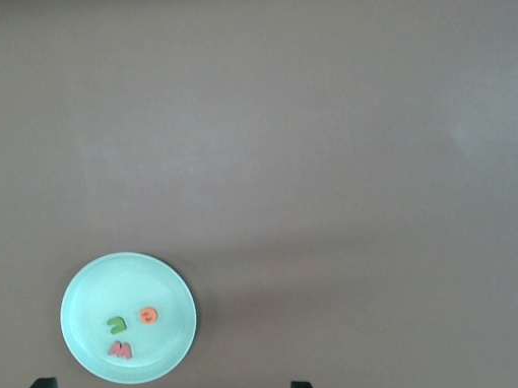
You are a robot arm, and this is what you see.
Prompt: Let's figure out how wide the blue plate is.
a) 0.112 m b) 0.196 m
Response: b) 0.196 m

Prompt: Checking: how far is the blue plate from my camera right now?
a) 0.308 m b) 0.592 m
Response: b) 0.592 m

